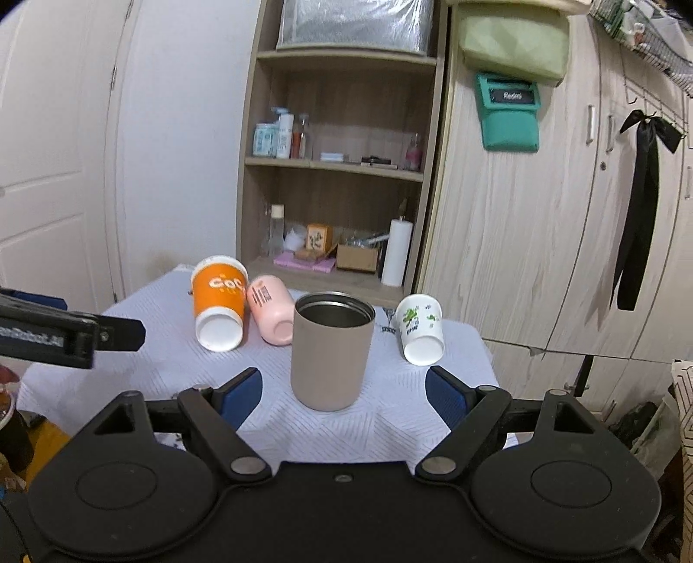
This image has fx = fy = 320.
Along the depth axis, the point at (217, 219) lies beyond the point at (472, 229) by 54.1 cm.
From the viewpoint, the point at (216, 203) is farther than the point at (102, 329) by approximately 105.1 cm.
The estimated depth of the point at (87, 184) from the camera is 96.6 cm.
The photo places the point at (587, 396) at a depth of 75.8 cm.
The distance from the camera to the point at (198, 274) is 42.2 cm.
